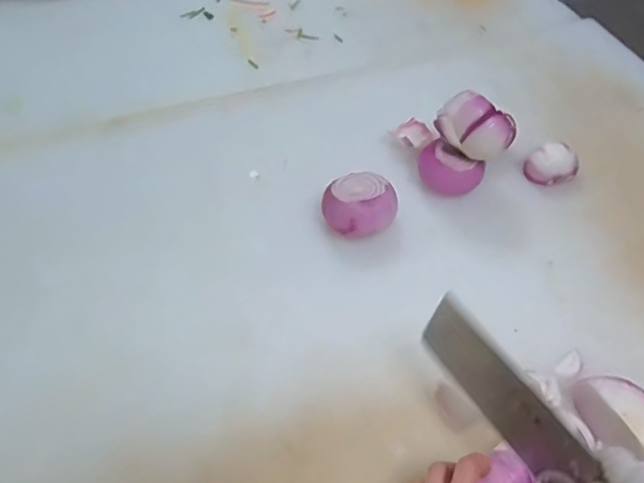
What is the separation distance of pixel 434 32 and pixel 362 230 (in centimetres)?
49.8

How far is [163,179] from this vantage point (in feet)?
2.369

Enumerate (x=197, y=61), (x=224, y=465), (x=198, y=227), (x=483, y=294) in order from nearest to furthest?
1. (x=224, y=465)
2. (x=483, y=294)
3. (x=198, y=227)
4. (x=197, y=61)

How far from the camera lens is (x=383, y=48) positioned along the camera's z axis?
92.5 centimetres

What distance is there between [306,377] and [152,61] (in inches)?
22.62

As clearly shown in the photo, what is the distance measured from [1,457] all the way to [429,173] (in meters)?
0.538

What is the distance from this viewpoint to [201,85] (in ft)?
2.741

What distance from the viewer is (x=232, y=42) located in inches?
36.26

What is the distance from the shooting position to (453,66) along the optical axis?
2.937 feet

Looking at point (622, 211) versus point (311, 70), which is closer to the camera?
point (622, 211)

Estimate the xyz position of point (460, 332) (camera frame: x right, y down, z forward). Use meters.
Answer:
(0.116, 0.076, 0.457)

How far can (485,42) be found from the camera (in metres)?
0.940

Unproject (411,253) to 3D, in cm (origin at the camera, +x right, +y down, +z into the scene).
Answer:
(10.9, 1.5, 66.3)

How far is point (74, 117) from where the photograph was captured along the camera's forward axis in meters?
0.779

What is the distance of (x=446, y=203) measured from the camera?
0.702m

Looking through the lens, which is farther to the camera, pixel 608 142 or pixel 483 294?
pixel 608 142

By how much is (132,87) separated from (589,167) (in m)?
0.659

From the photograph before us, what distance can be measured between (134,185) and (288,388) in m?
0.329

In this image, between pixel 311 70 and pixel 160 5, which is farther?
pixel 160 5

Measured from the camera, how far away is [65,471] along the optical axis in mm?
533

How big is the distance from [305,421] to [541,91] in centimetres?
60.3

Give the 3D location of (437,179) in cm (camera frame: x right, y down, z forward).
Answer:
(14.6, -7.8, 69.5)

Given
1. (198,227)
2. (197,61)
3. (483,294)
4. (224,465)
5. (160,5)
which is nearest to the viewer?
(224,465)
